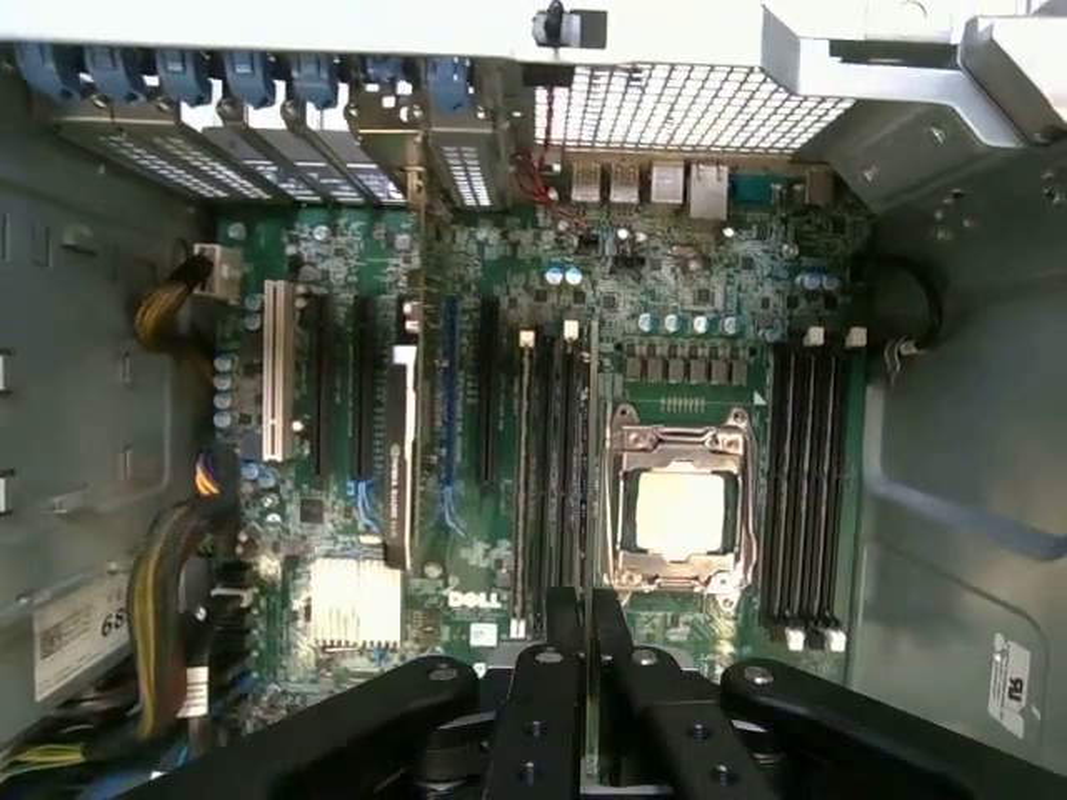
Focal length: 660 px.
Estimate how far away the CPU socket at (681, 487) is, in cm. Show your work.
Real size ≈ 8.1 cm
Opposite edges: (680, 428), (683, 589)
Size in pixels = √((683 - 680)² + (589 - 428)²) = 161 px
Distance = focal length · real size / size in pixels = 660 · 8.1 / 161 = 33.2 cm
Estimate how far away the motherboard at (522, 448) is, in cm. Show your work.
Real size ≈ 30.7 cm
Opposite edges: (238, 469), (859, 424)
Size in pixels = √((859 - 238)² + (469 - 424)²) = 623 px
Distance = focal length · real size / size in pixels = 660 · 30.7 / 623 = 32.5 cm
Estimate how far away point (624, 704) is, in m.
0.099
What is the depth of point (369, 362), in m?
0.320
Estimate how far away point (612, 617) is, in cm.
13.2
